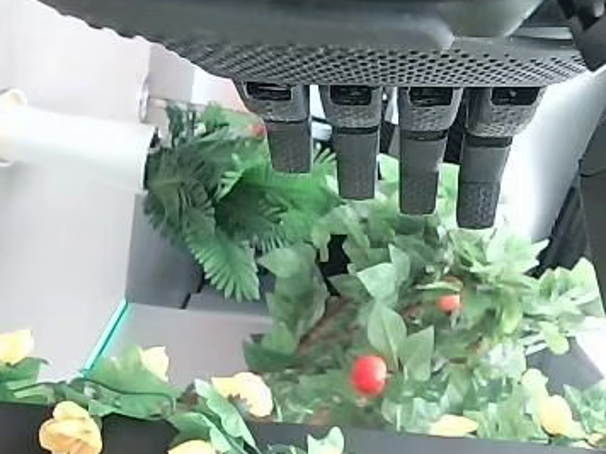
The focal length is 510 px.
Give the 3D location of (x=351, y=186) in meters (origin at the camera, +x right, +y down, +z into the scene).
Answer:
(0.016, -0.013, 0.159)

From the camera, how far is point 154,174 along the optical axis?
1652mm

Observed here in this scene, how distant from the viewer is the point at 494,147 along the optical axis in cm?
13.2

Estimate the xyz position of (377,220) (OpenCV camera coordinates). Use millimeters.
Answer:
(189, -19, 1268)

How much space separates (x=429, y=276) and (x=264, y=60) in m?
1.08

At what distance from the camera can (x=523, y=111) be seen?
0.10m

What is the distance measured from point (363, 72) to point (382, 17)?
0.093 feet

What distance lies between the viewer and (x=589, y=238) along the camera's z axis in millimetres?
86

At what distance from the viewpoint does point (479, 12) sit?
55 mm

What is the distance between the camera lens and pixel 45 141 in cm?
165.7

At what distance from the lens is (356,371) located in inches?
39.20

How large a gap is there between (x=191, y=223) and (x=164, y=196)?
14.6 cm

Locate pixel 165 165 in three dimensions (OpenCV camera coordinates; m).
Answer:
(-0.395, -0.183, 1.629)

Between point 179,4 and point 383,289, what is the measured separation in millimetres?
1047

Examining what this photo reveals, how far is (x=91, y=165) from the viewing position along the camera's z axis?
168.2 cm

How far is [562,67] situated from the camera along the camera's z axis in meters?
0.08
